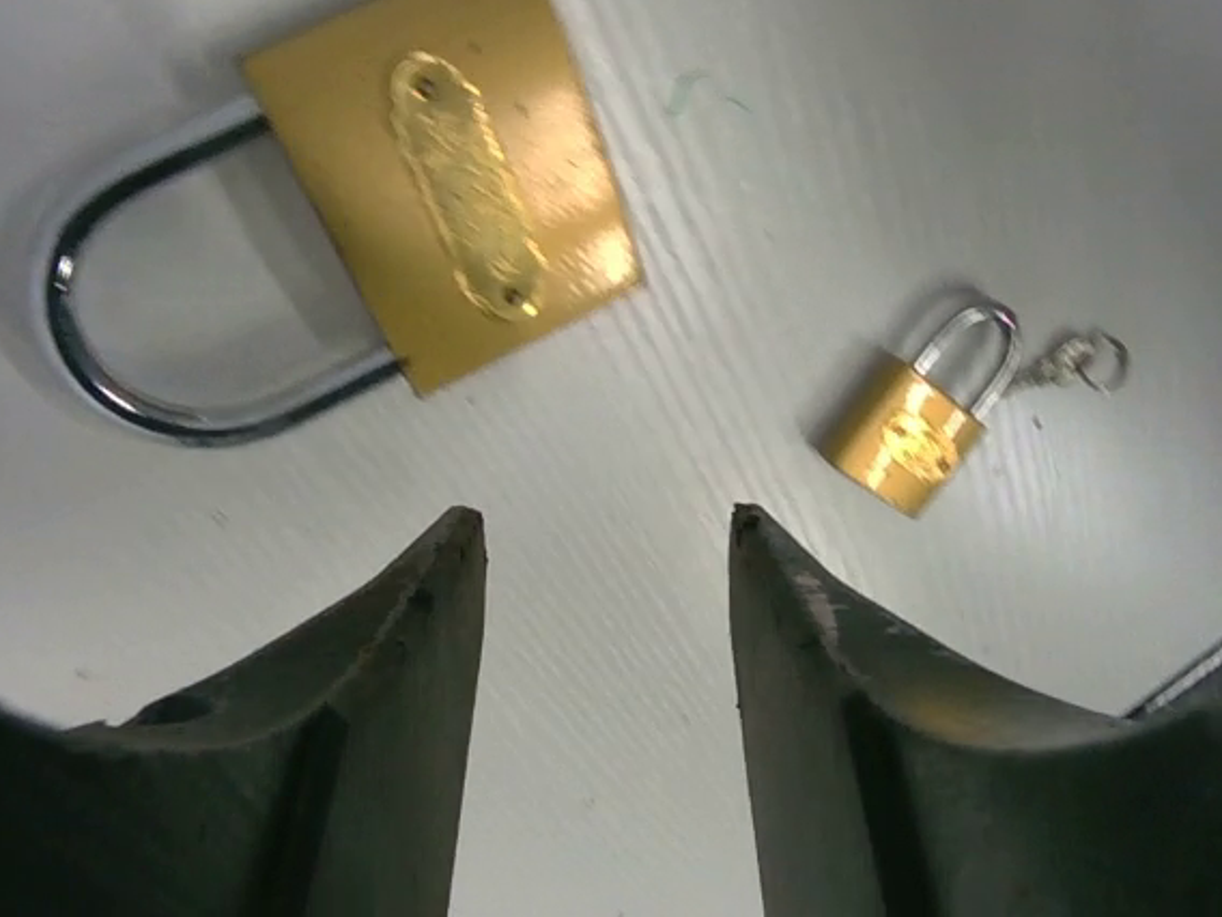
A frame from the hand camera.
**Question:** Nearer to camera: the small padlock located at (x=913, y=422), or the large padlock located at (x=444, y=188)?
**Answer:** The large padlock

